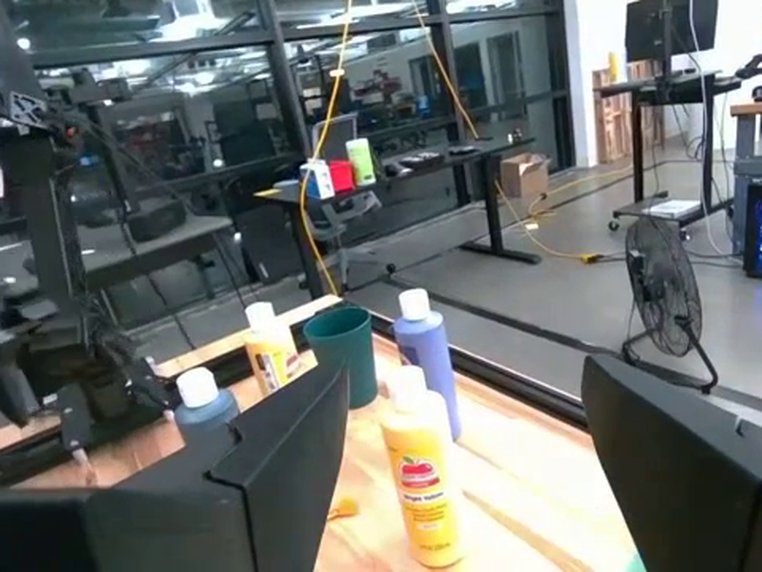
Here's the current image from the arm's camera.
**Turn the picture upside down. Is the white cap near (196,382) now to the right or left of the bottle near (413,415)?
A) right B) left**
A

**Of the two sideways gaps around the white cap near (196,382), is the gap to the left border the larger one?
A) no B) yes**
A

